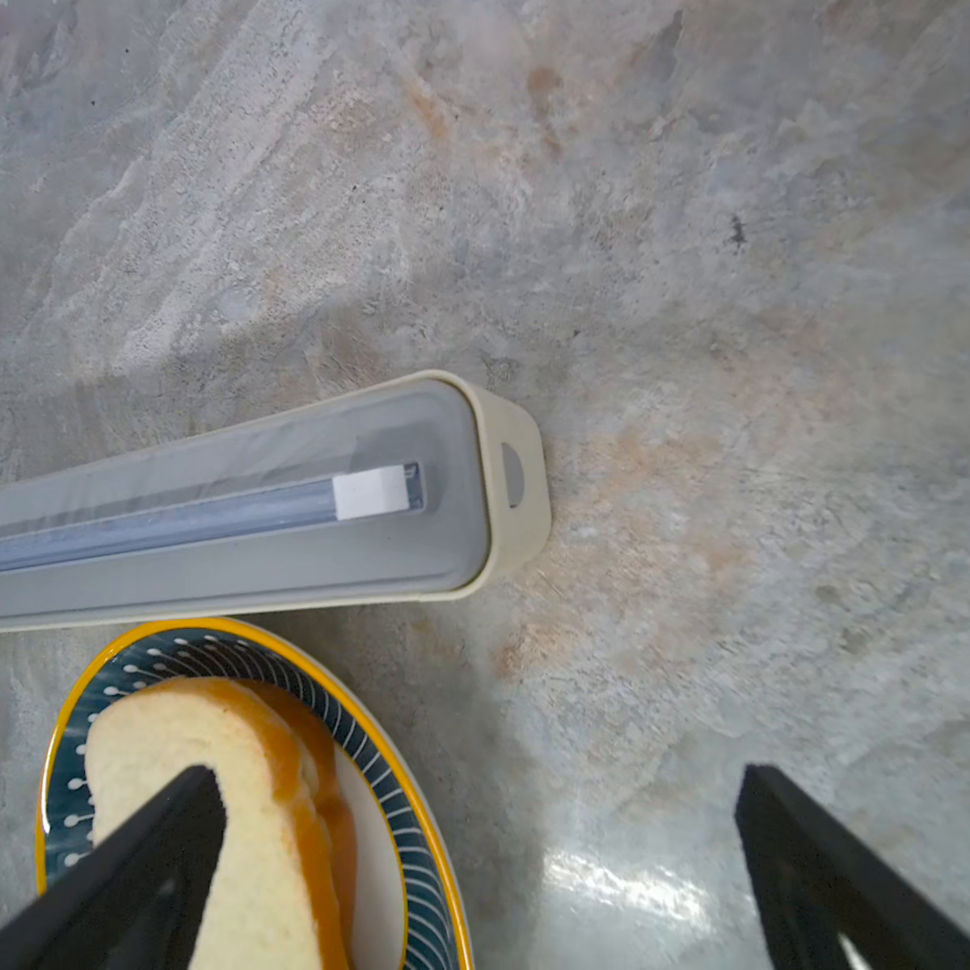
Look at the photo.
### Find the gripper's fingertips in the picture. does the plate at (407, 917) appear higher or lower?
lower

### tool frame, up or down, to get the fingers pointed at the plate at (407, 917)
down

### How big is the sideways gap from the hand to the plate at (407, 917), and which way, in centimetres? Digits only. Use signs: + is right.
-3.0

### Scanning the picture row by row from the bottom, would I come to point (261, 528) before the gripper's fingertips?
no

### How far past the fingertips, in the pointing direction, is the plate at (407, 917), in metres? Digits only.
0.045

